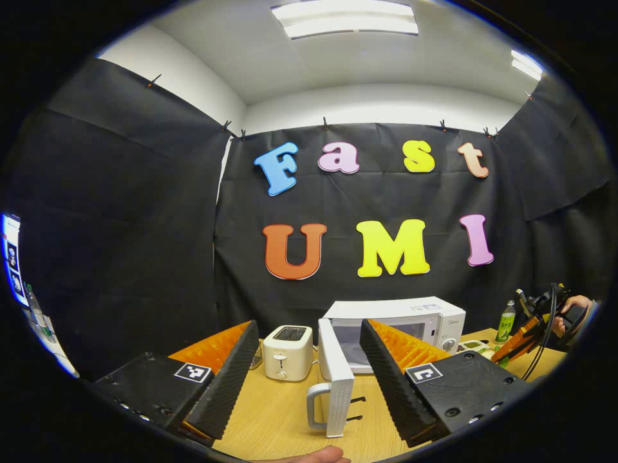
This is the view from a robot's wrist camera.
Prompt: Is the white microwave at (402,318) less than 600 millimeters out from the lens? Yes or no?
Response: Yes.

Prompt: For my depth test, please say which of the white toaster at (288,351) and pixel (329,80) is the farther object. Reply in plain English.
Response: Pixel (329,80), by depth.

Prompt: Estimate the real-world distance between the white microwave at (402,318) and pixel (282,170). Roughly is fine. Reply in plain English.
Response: Straight line: 941 millimeters.

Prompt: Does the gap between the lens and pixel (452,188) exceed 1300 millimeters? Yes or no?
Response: No.

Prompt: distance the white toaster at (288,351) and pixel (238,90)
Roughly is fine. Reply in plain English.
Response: About 2620 millimeters, straight-line.

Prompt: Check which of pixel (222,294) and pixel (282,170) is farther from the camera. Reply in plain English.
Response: Looks like pixel (282,170).

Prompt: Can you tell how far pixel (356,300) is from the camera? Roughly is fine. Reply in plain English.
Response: Roughly 826 millimeters from the viewpoint.

